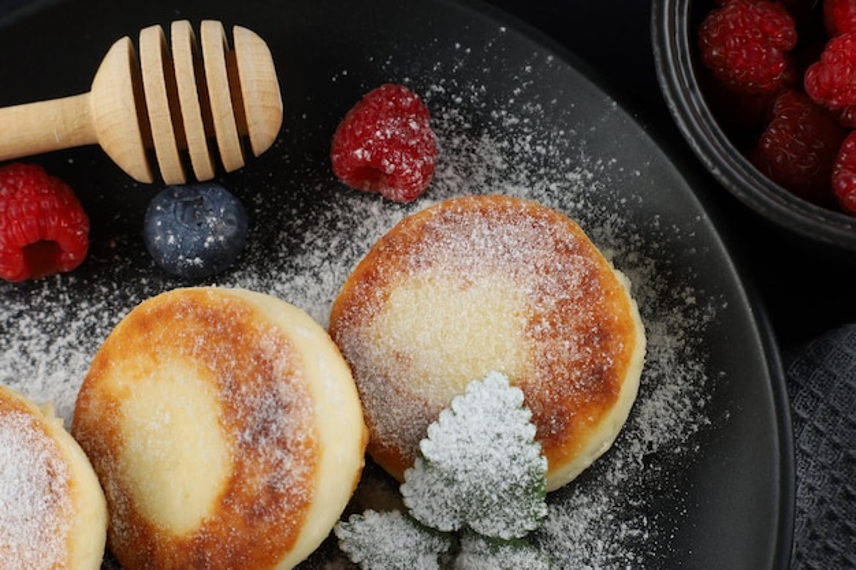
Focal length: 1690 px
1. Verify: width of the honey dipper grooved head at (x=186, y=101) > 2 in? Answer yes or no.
No
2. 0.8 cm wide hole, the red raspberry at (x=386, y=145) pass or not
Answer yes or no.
No
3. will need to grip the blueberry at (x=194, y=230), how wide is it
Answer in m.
It's about 0.02 m across.
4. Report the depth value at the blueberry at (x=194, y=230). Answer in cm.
30 cm.
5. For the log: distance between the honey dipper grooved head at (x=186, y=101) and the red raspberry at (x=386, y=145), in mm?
Around 36 mm, point to point.
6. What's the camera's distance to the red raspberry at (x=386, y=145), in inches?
Somewhere near 12 in.
